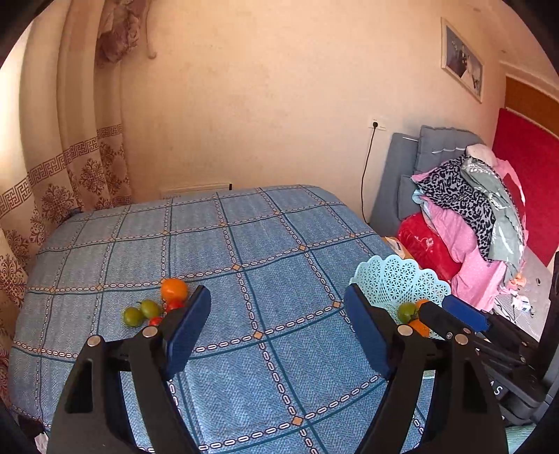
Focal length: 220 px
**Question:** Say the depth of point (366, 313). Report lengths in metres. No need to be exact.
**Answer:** approximately 0.09 m

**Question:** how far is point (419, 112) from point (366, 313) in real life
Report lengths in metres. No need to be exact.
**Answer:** approximately 1.84 m

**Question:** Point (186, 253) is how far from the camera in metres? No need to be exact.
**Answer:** approximately 0.37 m

